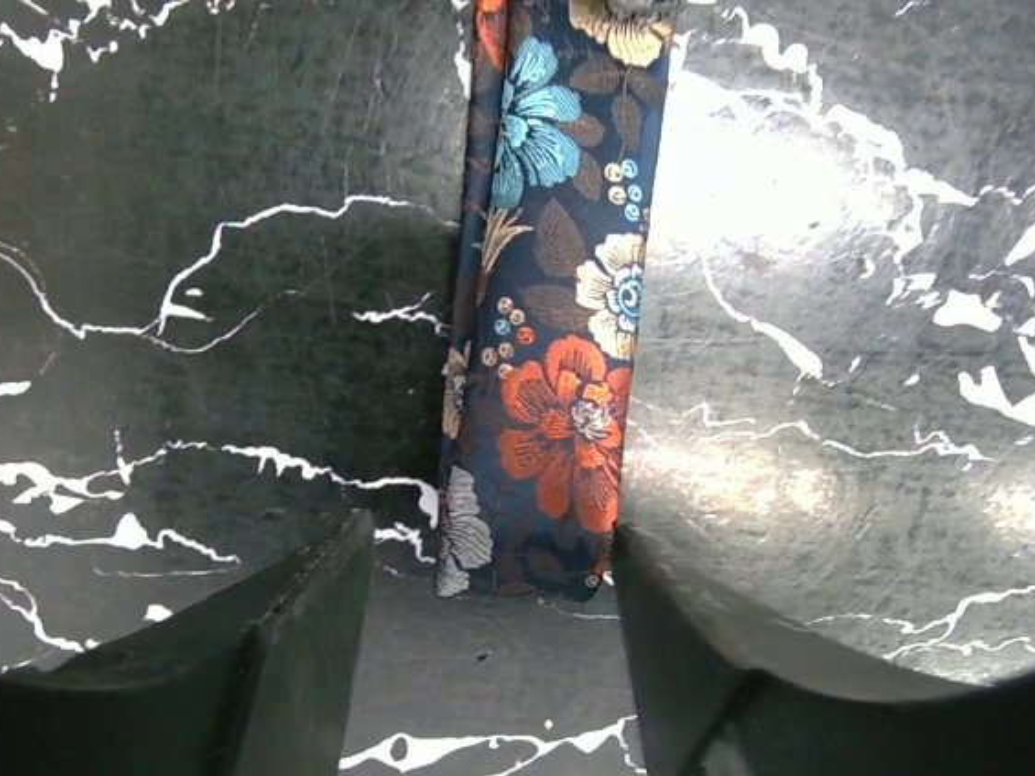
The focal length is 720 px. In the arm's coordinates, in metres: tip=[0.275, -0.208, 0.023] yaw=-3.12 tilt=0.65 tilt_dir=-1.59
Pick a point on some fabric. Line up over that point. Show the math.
Fabric: pixel (566, 72)
Where the gripper would land: (493, 538)
Gap right in the picture ≈ 0.012 m
Gap up in the picture ≈ 0.088 m
Picture right, in the arm's axes = (cos(yaw), sin(yaw)) = (cos(-3.12), sin(-3.12)) = (-1.000, -0.022)
Picture up, in the arm's axes = (-sin(yaw), cos(yaw)) = (0.022, -1.000)
Move = gap right × picture right + gap up × picture up = 0.012 × (-1.000, -0.022) + 0.088 × (0.022, -1.000) = (-0.010, -0.088) m
Target = tip + move = (0.275, -0.208) + (-0.010, -0.088) = (0.265, -0.296) m
Length of the move = √((-0.010)² + (-0.088)²) = 0.089 m
Lined up to begin with (within 0.02 m)? 0.089 ≥ 0.02, so no
